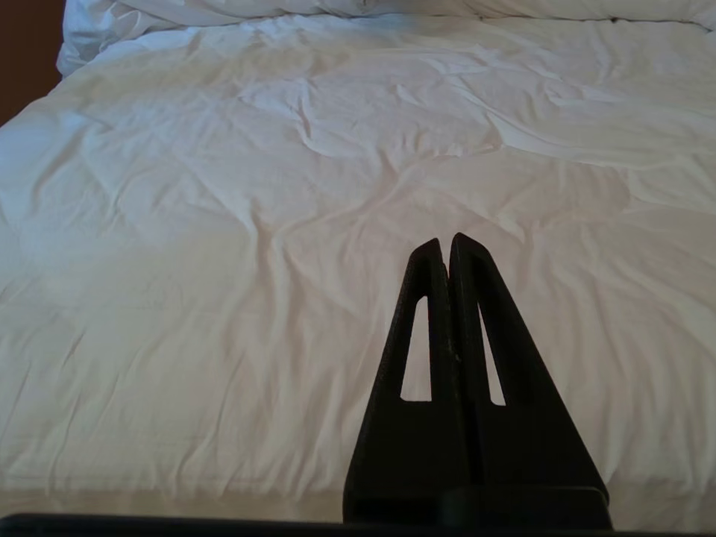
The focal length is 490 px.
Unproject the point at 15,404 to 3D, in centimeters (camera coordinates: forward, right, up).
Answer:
(45.5, -30.6, -12.2)

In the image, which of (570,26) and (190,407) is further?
(570,26)

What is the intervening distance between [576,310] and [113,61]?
40.92 inches

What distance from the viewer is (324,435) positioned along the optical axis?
0.404 metres

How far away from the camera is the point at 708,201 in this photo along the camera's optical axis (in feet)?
1.825

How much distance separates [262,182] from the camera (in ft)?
2.187

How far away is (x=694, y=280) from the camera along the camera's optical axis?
1.531 feet

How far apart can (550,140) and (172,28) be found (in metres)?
0.928

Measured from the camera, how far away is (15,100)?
1890 mm

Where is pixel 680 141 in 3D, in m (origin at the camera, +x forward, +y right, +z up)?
(0.659, 0.469, 0.186)

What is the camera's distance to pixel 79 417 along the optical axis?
1.448 ft

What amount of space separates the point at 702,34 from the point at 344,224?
0.948 meters

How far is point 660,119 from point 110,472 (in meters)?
0.842

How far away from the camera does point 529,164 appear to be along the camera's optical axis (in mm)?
654

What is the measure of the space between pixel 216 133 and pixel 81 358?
425mm

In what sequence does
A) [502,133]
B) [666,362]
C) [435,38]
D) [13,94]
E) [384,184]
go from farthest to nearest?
[13,94], [435,38], [502,133], [384,184], [666,362]

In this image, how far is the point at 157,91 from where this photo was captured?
909 millimetres

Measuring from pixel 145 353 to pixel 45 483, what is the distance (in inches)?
5.04

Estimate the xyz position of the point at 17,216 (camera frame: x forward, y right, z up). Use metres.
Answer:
(0.650, -0.431, 0.066)

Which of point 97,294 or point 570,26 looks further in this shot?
point 570,26

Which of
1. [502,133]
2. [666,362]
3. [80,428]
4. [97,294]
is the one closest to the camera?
[666,362]

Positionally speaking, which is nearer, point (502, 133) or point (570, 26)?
point (502, 133)

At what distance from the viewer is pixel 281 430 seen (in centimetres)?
41.0
